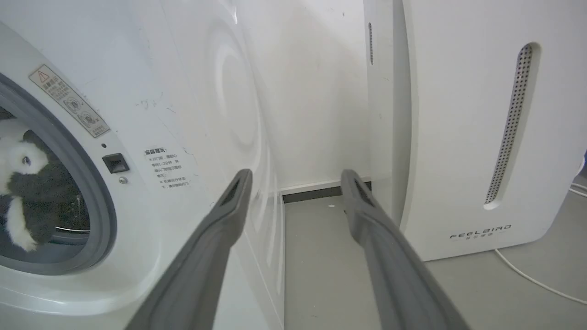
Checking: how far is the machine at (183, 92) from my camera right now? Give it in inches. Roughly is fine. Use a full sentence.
The machine at (183, 92) has a depth from the camera of 9 in.

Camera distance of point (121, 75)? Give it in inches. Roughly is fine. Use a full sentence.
Point (121, 75) sits 7 in from the camera.

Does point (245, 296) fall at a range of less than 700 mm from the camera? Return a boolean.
true

